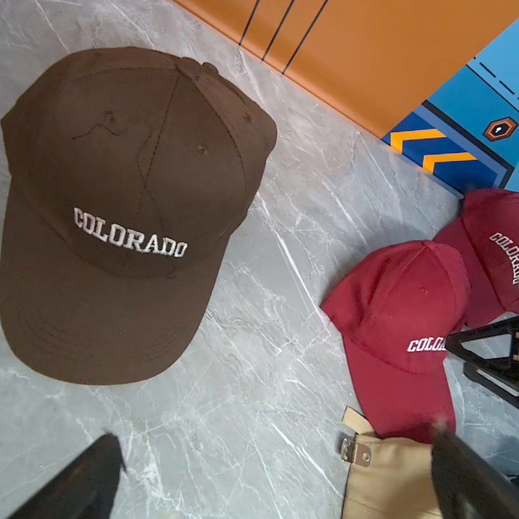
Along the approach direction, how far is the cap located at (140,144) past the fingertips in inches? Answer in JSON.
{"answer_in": 5.7}
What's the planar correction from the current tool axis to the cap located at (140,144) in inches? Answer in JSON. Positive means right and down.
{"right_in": -3.3, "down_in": -2.5}
